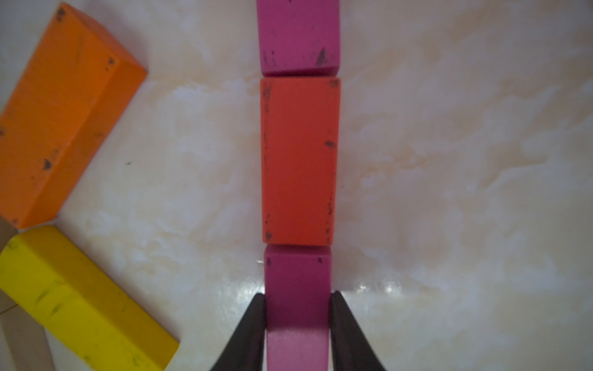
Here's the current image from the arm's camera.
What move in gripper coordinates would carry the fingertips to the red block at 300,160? right by 2 mm, then up by 61 mm, then forward by 11 mm
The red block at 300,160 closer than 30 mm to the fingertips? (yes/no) no
